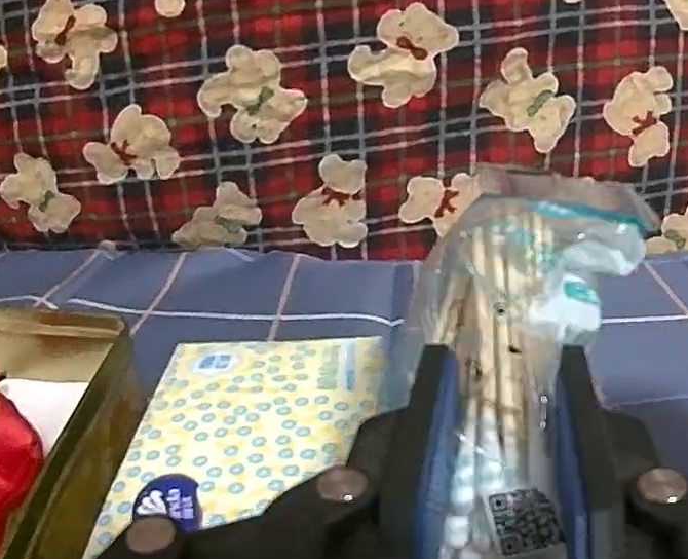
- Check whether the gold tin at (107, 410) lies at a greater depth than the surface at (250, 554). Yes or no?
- Yes
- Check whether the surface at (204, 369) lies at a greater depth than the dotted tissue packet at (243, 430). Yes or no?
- Yes
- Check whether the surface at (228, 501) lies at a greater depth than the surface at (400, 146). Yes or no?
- No
